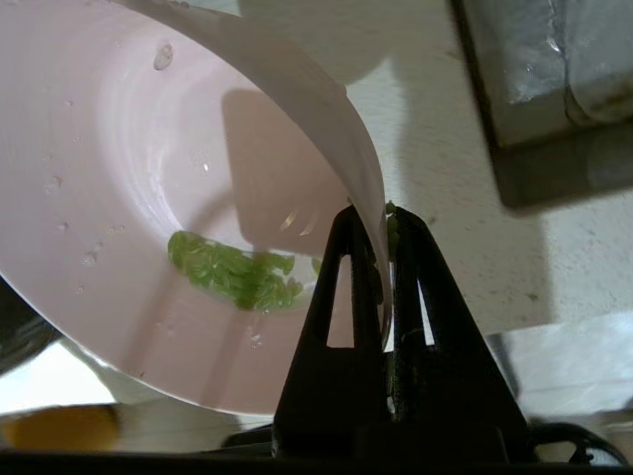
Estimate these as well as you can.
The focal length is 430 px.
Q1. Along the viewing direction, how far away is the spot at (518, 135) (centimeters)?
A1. I'd estimate 32.7 centimeters.

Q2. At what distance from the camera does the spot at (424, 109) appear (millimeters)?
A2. 318 millimeters.

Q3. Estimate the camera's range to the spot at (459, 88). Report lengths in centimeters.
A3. Around 30.8 centimeters.

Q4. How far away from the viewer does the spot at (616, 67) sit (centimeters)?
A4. Estimated at 29.5 centimeters.

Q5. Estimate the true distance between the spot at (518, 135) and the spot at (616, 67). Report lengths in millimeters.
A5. 79 millimeters

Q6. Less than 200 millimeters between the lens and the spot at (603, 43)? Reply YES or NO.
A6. NO

